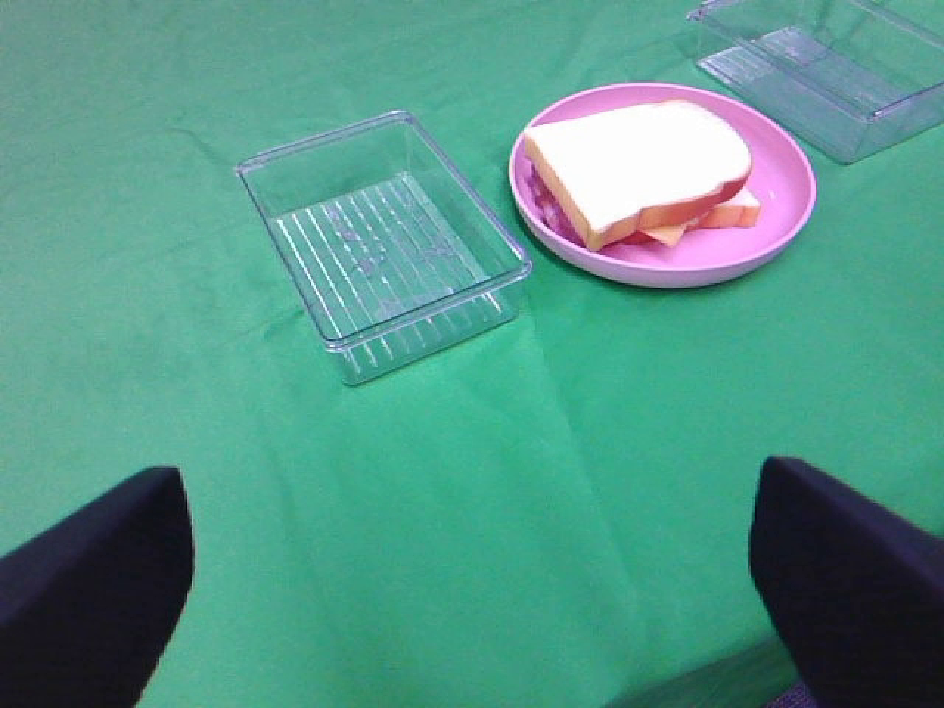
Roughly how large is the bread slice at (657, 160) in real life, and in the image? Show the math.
Real size ~ 14.1 cm
Opposite edges: (551, 192), (739, 136)
Size in pixels = sqrt((739 - 551)**2 + (192 - 136)**2) = 196 px
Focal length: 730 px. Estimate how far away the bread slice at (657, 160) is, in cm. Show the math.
Depth = focal length * real size / size in pixels = 730 * 14.1 / 196 = 52.5 cm
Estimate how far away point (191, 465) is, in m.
0.41
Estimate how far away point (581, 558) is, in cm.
36.7
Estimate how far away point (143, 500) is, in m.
0.10
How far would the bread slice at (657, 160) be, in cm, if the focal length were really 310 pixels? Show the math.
Depth = focal length * real size / size in pixels = 310 * 14.1 / 196 = 22.3 cm
